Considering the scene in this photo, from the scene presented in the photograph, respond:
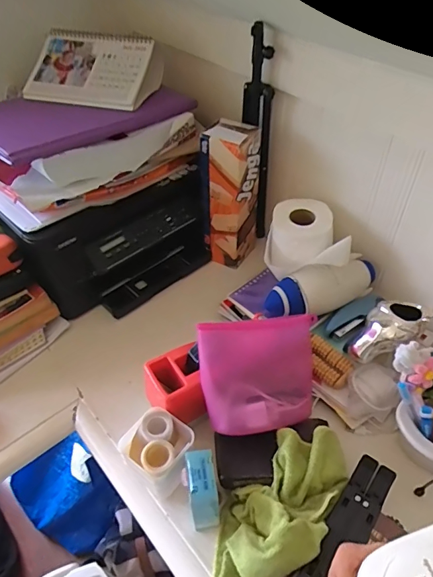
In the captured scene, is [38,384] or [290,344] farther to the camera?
[38,384]

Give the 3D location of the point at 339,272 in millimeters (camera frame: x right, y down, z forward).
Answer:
(201, -26, 689)

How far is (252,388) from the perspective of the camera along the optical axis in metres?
0.578

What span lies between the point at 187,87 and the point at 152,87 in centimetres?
9.5

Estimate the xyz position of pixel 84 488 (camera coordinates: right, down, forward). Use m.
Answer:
(-0.312, 0.472, 1.001)

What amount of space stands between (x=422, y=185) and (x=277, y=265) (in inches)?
10.08

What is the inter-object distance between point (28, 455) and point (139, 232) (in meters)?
0.403

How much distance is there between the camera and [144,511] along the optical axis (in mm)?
561

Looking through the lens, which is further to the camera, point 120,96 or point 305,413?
point 120,96

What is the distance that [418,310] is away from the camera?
622 millimetres

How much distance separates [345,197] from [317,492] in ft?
1.578

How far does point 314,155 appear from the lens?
2.476 ft

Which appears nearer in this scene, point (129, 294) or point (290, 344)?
point (290, 344)

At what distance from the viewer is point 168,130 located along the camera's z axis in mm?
749

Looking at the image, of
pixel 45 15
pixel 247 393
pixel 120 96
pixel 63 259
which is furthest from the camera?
pixel 45 15

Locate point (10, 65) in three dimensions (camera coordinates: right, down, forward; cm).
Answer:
(-52.2, -56.6, 107.6)

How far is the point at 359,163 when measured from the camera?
0.687 m

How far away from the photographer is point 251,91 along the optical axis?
71.3cm

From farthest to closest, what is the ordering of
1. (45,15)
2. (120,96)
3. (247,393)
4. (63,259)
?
(45,15) → (120,96) → (63,259) → (247,393)

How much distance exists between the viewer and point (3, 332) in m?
0.686

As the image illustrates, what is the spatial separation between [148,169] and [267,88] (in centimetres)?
24.5

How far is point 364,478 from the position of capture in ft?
1.757

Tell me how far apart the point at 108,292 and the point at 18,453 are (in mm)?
314
